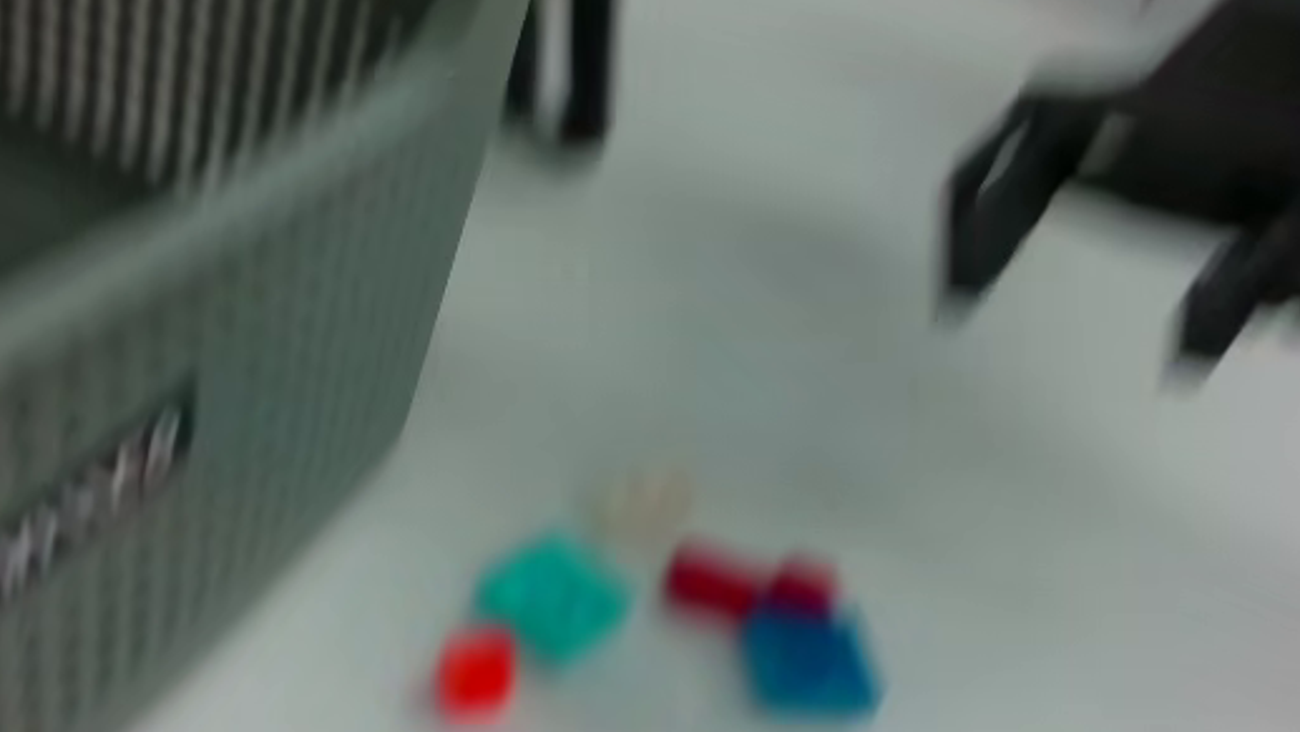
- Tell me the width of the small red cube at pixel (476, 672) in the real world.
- 0.020 metres
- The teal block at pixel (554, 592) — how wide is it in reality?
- 0.034 metres
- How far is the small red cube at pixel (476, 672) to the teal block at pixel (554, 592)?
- 0.039 metres
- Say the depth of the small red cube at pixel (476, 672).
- 0.381 metres
